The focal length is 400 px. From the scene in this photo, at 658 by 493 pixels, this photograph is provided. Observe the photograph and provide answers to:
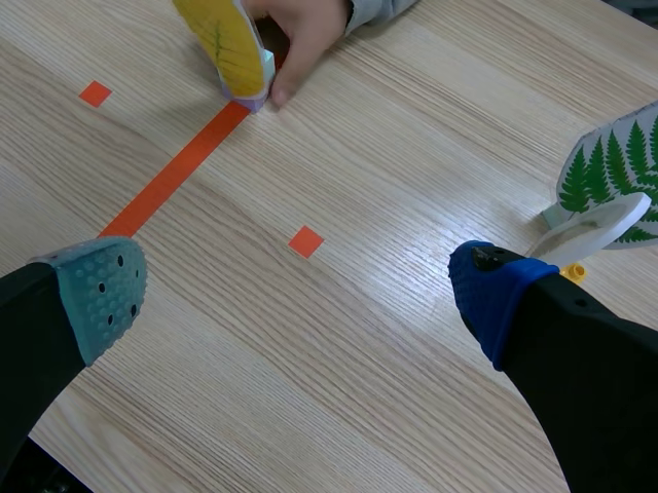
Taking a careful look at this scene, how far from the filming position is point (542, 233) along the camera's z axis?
0.323 m

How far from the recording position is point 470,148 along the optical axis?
0.344m

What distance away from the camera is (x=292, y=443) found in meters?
0.261

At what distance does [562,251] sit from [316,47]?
9.50 inches

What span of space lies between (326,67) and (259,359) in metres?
0.257

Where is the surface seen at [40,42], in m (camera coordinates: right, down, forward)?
(-0.256, -0.176, 0.345)

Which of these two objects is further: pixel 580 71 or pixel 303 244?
pixel 580 71

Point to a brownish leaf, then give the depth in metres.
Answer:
(596, 231), 0.217 metres

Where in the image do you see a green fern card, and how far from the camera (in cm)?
(616, 169), 26.1 cm

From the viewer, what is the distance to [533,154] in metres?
0.347

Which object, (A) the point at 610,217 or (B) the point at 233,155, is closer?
(A) the point at 610,217

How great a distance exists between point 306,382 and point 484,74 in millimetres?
314

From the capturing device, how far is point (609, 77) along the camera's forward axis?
15.06 inches

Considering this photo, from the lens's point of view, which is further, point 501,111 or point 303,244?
point 501,111

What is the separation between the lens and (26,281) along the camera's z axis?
0.259 feet

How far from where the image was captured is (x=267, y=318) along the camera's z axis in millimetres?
286

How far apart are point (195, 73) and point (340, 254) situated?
0.205m

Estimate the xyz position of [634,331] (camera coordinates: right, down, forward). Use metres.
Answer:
(0.047, 0.014, 0.063)

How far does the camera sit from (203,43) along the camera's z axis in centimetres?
27.8
